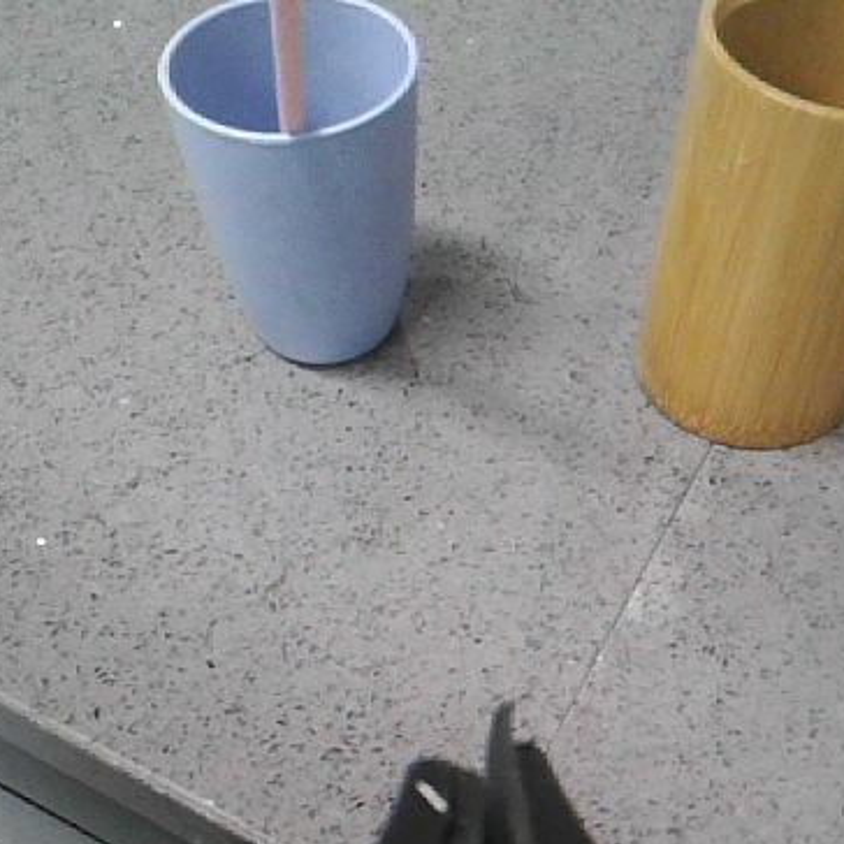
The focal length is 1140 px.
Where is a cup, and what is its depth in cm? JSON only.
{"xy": [309, 209], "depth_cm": 34.7}
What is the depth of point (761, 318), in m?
0.349
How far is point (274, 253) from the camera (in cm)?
36.4
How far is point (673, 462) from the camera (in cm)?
39.2
